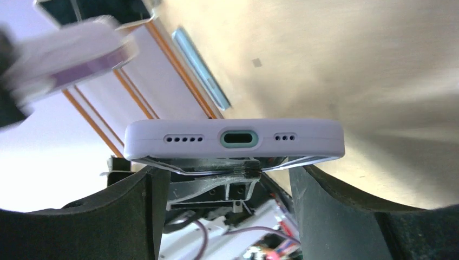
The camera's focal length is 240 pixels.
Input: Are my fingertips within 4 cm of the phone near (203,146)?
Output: nope
